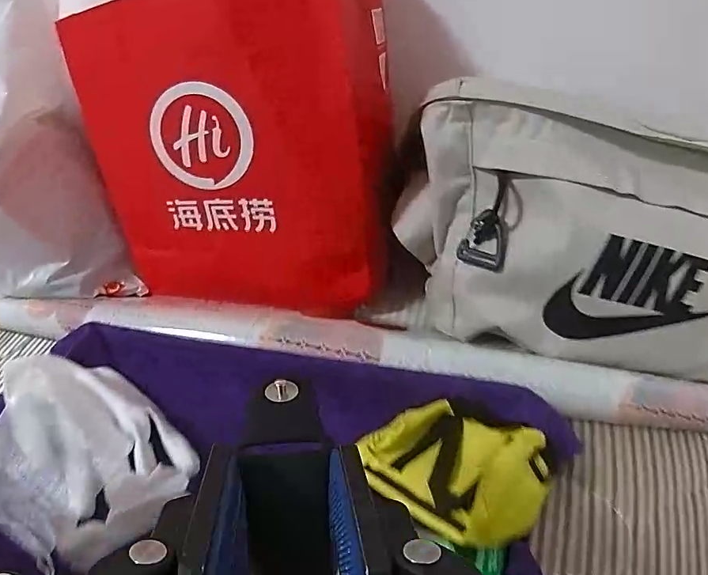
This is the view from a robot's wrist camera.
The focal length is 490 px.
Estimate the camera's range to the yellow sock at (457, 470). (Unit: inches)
Somewhere near 9.3 inches.
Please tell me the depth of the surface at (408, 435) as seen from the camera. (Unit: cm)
Estimated at 26.6 centimeters.
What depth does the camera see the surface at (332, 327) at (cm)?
The depth is 33.7 centimeters.
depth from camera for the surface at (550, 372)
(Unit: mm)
292 millimeters or so.
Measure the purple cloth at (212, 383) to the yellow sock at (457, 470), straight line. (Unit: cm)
Estimated: 17.8 centimeters.
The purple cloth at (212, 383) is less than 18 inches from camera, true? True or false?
true
